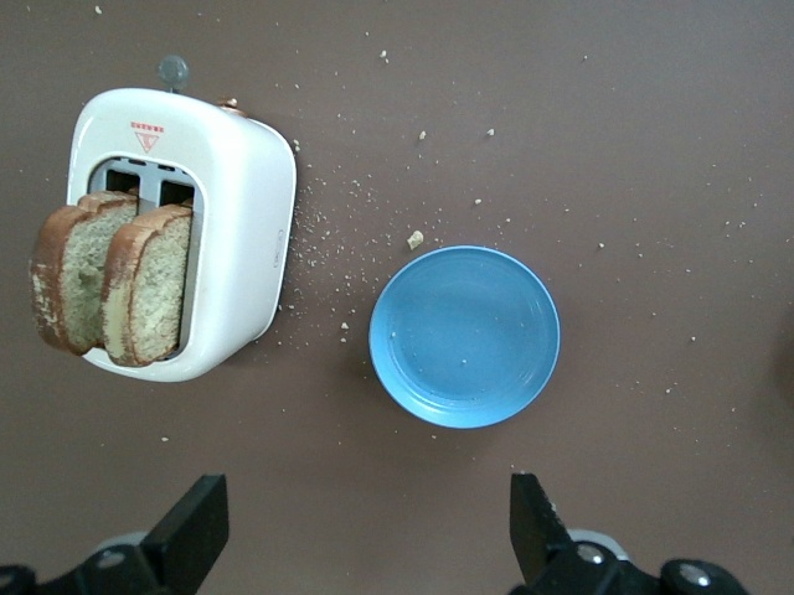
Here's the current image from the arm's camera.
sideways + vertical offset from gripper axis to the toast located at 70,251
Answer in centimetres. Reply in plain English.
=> The sideways and vertical offset from the gripper's axis to the toast located at 70,251 is 19.7 centimetres to the left and 8.3 centimetres up.
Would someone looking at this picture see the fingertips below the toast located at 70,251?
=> Yep.
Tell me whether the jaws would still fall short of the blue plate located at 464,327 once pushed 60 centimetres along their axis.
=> Nope.
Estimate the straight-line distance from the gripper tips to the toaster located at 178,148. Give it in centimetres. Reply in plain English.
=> The separation between the fingertips and the toaster located at 178,148 measures 28.7 centimetres.
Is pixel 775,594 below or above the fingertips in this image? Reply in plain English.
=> Pixel 775,594 appears below the fingertips in the image.
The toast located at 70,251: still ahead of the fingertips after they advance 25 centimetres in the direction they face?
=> Nope.
